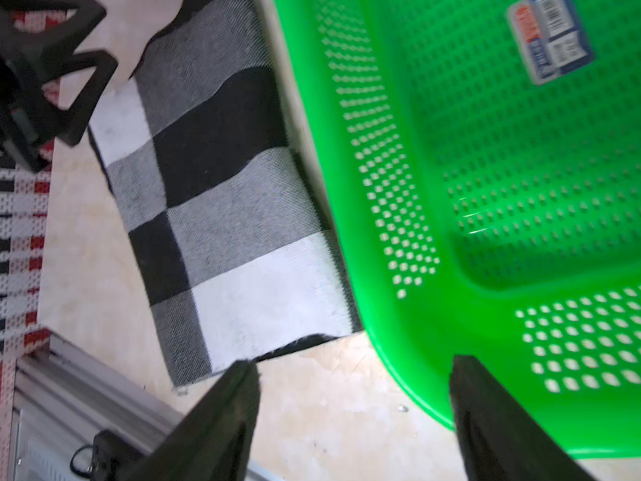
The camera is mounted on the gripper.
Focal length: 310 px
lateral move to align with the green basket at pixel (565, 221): Right 14.1 cm
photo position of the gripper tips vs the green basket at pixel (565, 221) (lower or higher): Lower
